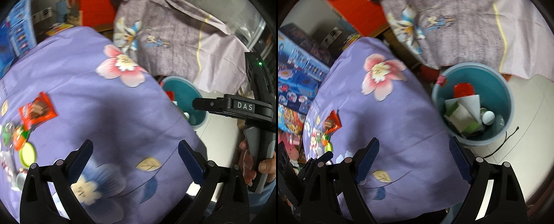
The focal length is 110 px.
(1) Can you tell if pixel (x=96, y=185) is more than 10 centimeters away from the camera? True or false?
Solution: True
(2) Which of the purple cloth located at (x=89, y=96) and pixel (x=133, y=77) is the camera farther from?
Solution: Pixel (x=133, y=77)
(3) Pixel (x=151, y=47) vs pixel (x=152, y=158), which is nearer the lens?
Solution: Pixel (x=152, y=158)
